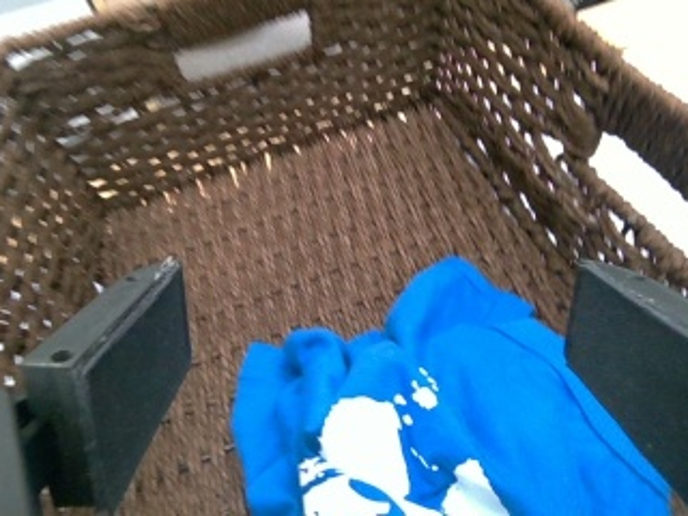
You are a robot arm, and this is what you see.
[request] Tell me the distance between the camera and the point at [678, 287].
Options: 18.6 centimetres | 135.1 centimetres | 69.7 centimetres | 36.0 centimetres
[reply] 18.6 centimetres
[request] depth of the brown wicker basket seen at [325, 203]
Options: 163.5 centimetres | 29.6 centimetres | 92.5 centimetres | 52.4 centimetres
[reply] 29.6 centimetres
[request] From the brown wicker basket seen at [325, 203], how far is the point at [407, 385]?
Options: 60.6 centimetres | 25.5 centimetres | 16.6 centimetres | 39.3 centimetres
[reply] 16.6 centimetres
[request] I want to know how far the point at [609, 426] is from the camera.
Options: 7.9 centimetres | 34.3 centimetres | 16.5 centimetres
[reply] 16.5 centimetres
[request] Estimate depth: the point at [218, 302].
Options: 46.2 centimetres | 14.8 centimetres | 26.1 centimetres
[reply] 26.1 centimetres
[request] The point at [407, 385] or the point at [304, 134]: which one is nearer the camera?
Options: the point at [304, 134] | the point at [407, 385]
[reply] the point at [407, 385]
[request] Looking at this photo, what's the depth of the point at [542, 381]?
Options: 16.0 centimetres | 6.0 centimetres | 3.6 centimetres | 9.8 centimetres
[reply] 16.0 centimetres
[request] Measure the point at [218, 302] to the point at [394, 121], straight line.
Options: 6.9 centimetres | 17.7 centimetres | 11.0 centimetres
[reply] 17.7 centimetres
